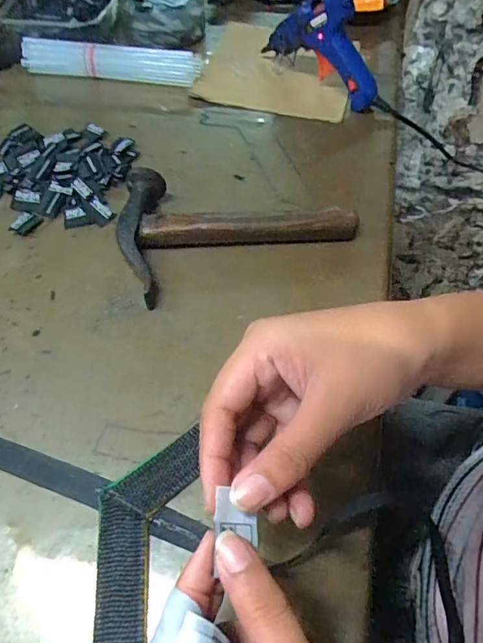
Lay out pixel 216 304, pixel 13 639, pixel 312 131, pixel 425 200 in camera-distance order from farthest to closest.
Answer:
pixel 425 200 → pixel 312 131 → pixel 216 304 → pixel 13 639

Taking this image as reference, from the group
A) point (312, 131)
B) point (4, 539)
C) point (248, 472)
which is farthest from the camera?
point (312, 131)

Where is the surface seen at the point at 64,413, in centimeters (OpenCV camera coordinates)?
(-11.3, 5.9, 29.8)

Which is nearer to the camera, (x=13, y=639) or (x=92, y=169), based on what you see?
(x=13, y=639)

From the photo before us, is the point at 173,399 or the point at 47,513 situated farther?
the point at 173,399

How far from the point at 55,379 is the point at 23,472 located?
2.46 inches

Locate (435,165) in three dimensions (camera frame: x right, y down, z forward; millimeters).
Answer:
(228, -182, 550)

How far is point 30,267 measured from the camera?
0.365m

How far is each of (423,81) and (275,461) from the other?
521 mm

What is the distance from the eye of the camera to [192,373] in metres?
0.313

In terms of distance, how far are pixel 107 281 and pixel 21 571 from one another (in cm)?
19.6

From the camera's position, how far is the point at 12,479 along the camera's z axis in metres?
0.273

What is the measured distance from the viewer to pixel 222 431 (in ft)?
0.652

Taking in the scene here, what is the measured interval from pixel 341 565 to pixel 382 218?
0.265 metres

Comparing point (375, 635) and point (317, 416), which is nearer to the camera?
point (317, 416)

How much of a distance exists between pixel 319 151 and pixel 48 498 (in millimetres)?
368

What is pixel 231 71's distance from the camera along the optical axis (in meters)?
0.521

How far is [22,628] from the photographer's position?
0.232 metres

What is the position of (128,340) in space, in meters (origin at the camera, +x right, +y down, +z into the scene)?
(-0.079, 0.013, 0.328)

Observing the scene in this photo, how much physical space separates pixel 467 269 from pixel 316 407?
0.582m

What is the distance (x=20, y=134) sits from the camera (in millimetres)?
453

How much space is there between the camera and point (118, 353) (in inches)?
12.72

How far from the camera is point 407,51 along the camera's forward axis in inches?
21.54
